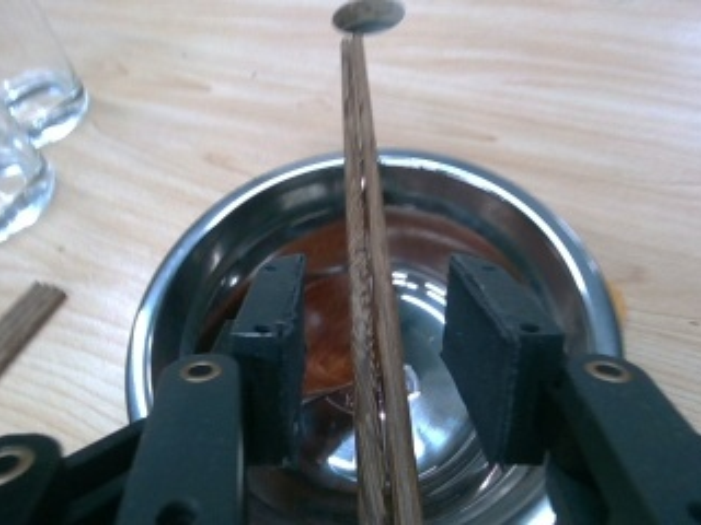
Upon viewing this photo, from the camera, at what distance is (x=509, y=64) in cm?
27.5

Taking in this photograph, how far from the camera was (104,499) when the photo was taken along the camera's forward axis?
5.7 centimetres

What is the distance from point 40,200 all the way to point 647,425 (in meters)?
0.280

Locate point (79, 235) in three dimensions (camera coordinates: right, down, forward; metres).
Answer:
(-0.137, -0.014, 0.235)

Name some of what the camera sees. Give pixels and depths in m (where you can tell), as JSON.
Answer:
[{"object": "dark wooden chopsticks", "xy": [371, 219]}, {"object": "round steel bowl", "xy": [204, 250], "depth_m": 0.160}]

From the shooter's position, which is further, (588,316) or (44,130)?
(44,130)

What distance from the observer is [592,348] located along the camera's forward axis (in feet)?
0.402

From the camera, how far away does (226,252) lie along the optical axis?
16.6 cm

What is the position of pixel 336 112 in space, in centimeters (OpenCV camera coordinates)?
(-0.8, -8.5, 26.8)

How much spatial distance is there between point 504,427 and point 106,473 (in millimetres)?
58

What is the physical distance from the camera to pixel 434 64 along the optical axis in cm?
28.4

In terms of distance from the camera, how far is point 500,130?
0.245 m

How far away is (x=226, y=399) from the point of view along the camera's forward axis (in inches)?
2.50

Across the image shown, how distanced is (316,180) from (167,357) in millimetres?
79

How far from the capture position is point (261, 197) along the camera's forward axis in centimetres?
16.9

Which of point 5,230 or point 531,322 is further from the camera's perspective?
point 5,230

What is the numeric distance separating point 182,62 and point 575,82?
0.245 m

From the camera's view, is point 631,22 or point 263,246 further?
point 631,22
